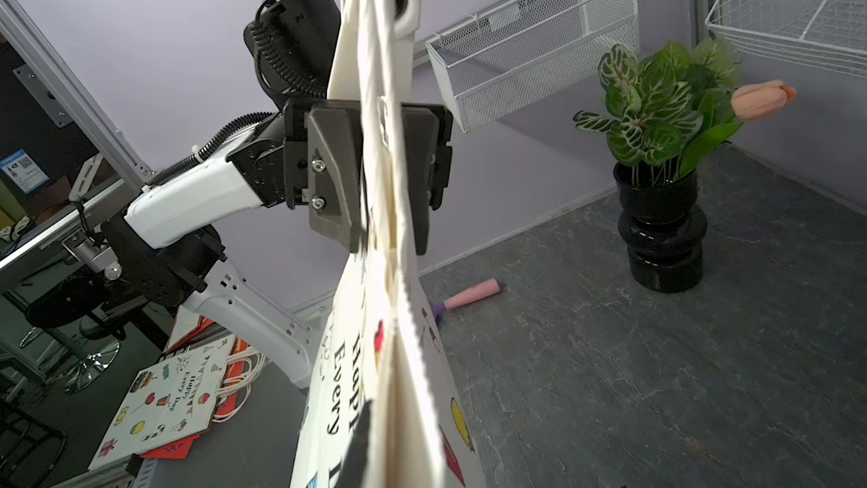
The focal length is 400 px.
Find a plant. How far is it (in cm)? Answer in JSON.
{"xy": [674, 117], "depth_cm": 44.3}
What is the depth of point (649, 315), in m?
0.562
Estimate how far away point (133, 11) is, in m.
0.628
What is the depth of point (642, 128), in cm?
47.2
